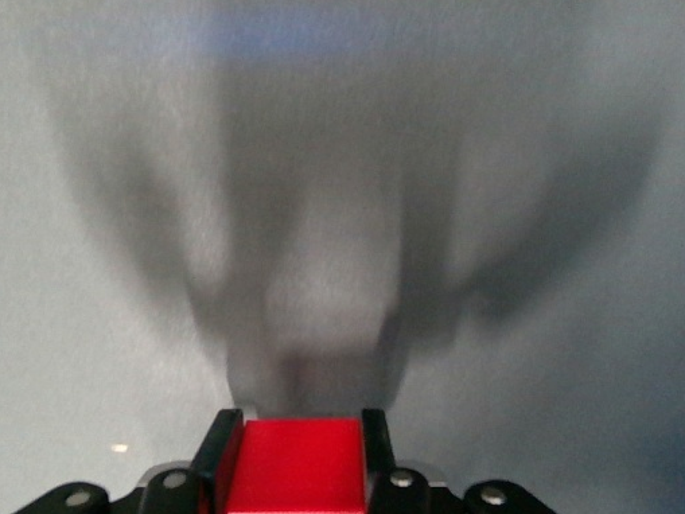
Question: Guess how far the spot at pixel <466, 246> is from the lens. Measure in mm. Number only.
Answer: 140

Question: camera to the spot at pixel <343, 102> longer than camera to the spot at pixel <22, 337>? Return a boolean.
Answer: False

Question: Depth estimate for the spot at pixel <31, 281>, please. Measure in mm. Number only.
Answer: 135

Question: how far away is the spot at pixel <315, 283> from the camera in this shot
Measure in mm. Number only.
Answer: 142

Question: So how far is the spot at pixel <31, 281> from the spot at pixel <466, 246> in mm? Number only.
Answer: 116

